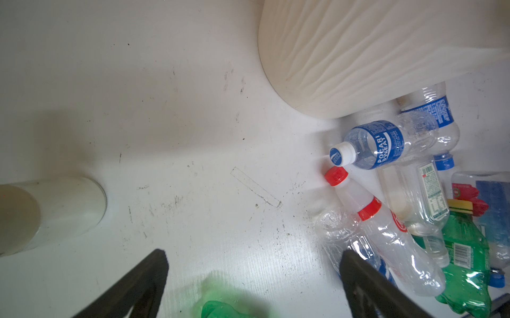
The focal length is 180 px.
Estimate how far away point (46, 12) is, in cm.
21.9
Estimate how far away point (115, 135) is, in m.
0.224
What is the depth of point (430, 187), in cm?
25.2
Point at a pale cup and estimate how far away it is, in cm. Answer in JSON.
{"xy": [55, 212], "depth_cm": 15.0}
